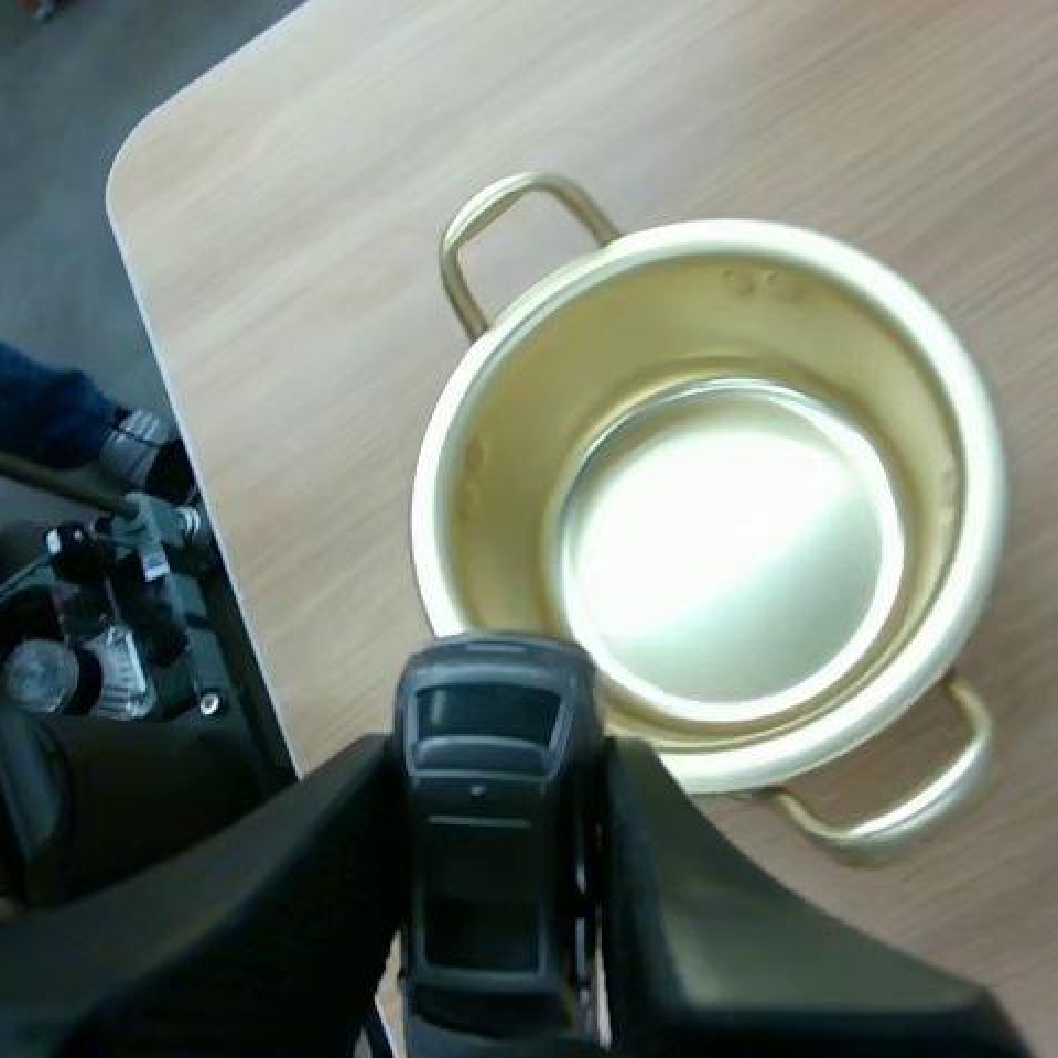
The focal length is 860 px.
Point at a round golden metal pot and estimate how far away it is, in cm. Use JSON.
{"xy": [713, 461], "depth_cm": 30.6}
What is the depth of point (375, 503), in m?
0.349
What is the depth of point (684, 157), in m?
0.349
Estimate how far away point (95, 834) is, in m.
0.253
